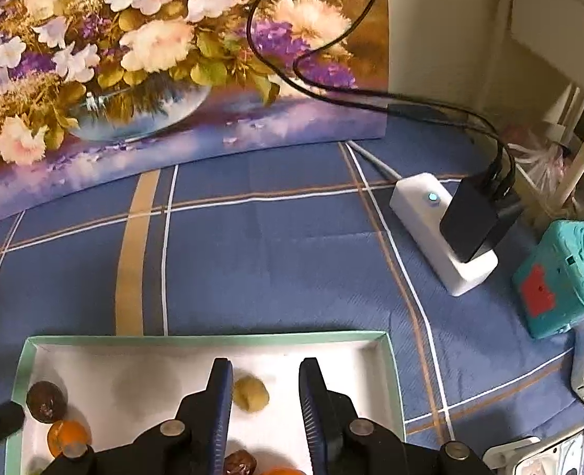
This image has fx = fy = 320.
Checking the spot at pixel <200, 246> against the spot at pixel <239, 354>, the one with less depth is the spot at pixel <239, 354>.
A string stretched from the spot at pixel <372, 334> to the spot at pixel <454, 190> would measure 21.5cm.
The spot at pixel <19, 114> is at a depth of 25.1cm.
